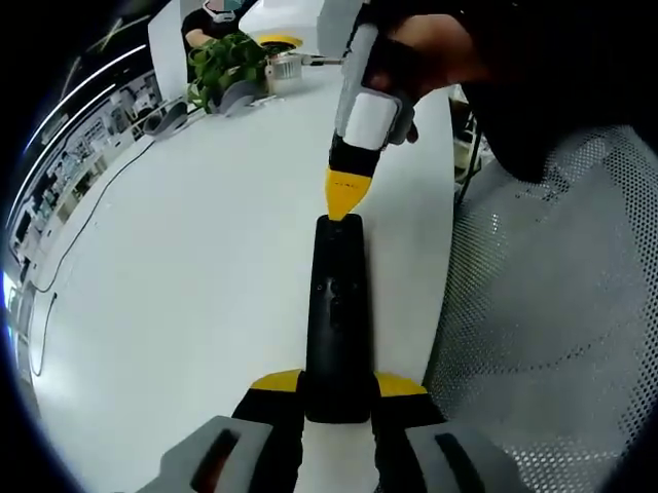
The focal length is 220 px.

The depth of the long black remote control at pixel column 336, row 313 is 11.8 cm.
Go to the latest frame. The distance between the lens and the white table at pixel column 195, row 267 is 16.5 cm.
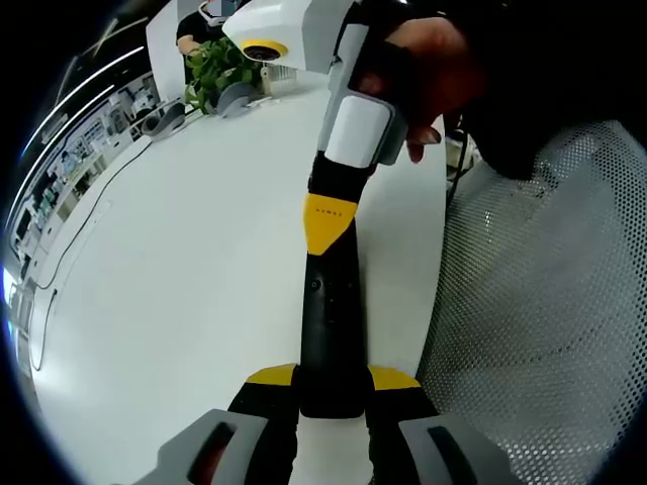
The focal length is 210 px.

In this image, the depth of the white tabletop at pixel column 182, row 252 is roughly 17.4 cm.
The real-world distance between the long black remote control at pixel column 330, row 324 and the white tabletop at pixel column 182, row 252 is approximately 16.3 cm.
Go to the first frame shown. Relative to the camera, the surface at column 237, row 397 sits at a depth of 11.2 cm.
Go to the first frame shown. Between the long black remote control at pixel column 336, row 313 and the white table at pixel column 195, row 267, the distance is 13.8 cm.
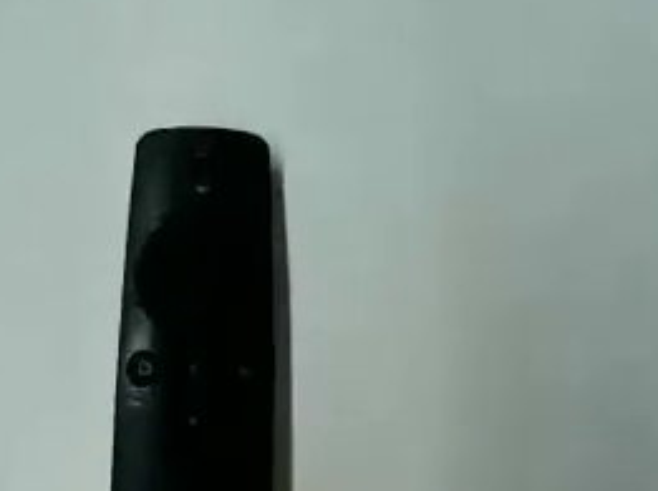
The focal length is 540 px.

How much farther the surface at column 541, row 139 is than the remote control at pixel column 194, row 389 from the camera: 4.2 cm.
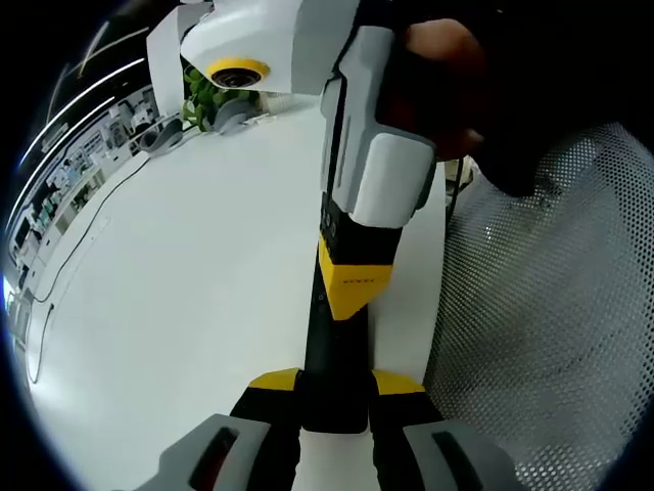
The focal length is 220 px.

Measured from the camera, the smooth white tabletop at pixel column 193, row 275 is 16.8 cm away.
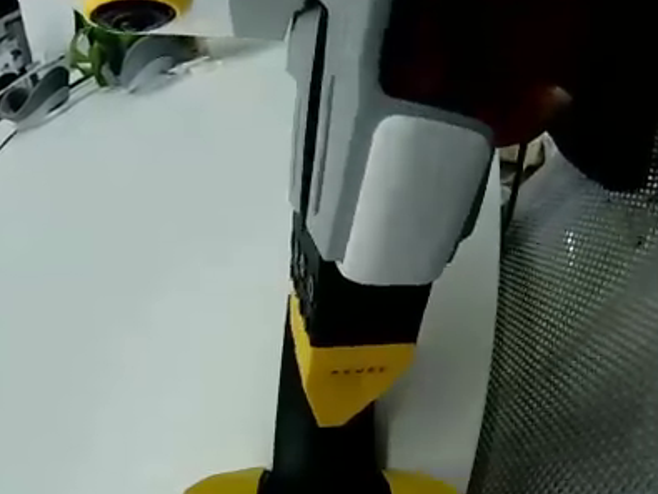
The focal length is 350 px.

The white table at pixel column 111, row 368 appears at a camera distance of 14.3 cm.
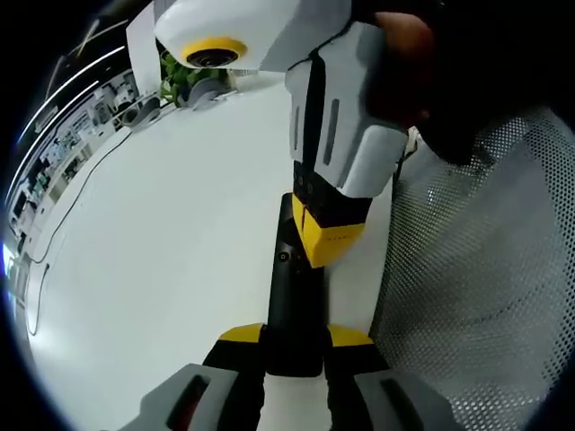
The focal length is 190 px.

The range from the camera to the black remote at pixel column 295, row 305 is 12.0 cm.
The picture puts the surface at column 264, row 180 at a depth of 20.6 cm.
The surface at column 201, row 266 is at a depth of 15.0 cm.
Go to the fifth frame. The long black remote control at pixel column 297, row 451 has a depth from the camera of 11.1 cm.
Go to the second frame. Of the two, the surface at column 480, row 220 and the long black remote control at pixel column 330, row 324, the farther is the surface at column 480, row 220.
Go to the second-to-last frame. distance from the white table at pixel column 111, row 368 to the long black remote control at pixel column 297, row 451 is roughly 10.4 cm
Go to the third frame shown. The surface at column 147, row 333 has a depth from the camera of 11.4 cm.
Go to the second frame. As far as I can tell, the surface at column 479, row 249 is 14.4 cm from the camera.
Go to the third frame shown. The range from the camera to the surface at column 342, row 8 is 17.5 cm.
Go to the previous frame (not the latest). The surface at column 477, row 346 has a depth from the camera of 15.0 cm.
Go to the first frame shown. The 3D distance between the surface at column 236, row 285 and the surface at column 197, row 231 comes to 8.8 cm.
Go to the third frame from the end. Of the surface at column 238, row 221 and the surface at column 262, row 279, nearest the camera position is the surface at column 262, row 279.
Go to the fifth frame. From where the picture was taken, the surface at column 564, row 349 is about 12.5 cm away.
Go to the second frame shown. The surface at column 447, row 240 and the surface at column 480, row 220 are 3.9 cm apart.
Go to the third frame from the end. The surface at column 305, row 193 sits 23.2 cm from the camera.
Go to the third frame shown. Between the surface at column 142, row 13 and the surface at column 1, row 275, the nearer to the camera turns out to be the surface at column 1, row 275.
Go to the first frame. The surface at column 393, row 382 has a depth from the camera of 9.0 cm.
